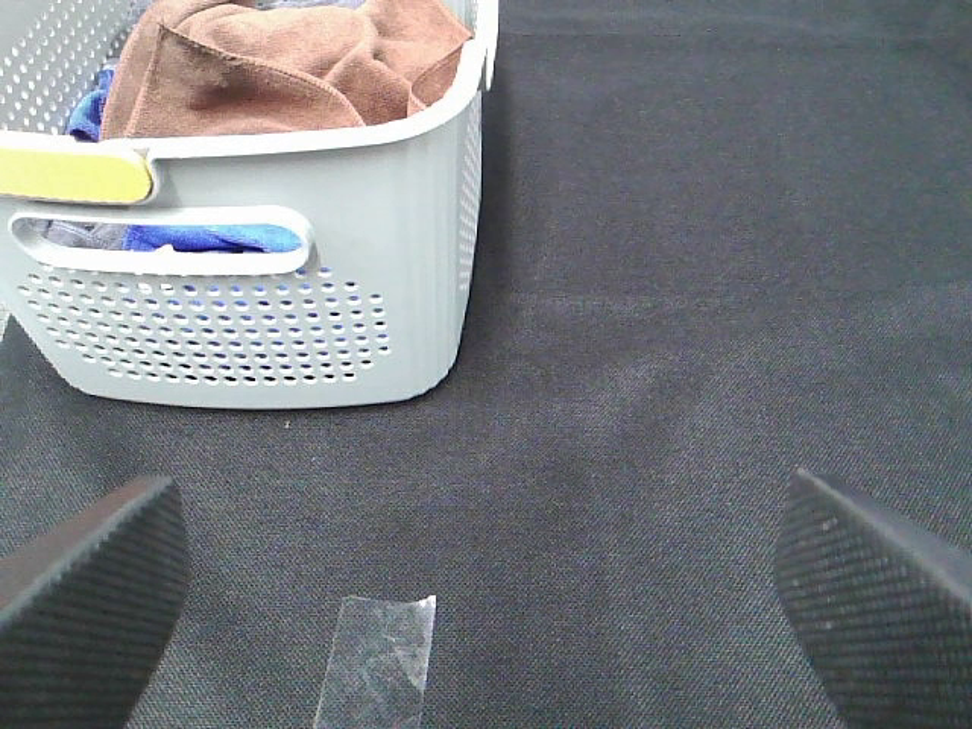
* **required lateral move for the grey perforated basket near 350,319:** Left.
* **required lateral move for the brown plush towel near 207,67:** Left.
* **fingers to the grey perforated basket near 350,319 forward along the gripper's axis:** 9.4 inches.
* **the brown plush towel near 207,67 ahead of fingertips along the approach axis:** 14.0 inches.
